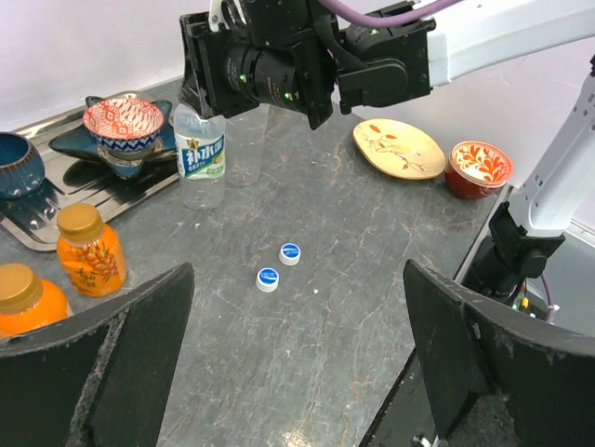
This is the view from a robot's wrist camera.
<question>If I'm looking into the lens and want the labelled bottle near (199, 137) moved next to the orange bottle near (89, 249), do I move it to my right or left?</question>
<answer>Right.</answer>
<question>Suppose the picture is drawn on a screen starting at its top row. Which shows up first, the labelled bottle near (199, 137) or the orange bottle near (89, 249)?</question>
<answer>The labelled bottle.</answer>
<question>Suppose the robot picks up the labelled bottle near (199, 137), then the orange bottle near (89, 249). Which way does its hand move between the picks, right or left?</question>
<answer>Left.</answer>
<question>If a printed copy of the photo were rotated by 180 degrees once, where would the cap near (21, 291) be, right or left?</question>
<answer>Right.</answer>
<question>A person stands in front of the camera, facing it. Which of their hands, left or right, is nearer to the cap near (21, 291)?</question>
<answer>Right.</answer>
